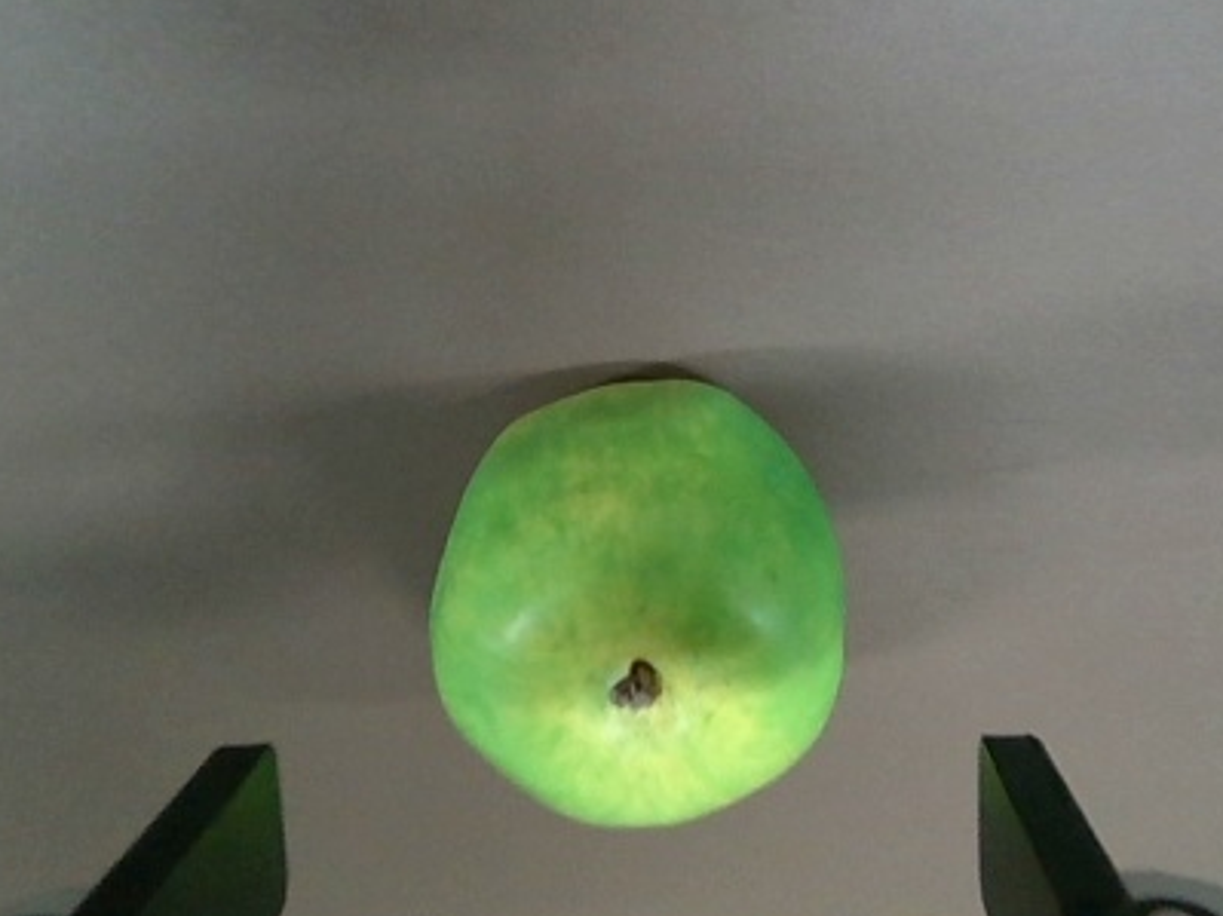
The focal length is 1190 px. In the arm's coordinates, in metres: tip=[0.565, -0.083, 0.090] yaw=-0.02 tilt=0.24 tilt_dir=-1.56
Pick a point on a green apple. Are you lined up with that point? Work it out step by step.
Green apple: pixel (636, 614)
Going straight down, the gripper lands at: (639, 622)
Offset right in the image ~ -0.001 m
Offset up in the image ~ 0.001 m
Image right, in the arm's axes = (cos(yaw), sin(yaw)) = (cos(-0.02), sin(-0.02)) = (1.000, -0.020)
Image up, in the arm's axes = (-sin(yaw), cos(yaw)) = (0.020, 1.000)
Move = offset right * image right + offset up * image up = -0.001 * (1.000, -0.020) + 0.001 * (0.020, 1.000) = (-0.001, 0.001) m
Target = tip + move = (0.565, -0.083) + (-0.001, 0.001) = (0.564, -0.082) m
Distance to move = sqrt((-0.001)**2 + 0.001**2) = 0.001 m
Lined up (within 0.02 m)? 0.001 < 0.02, so yes
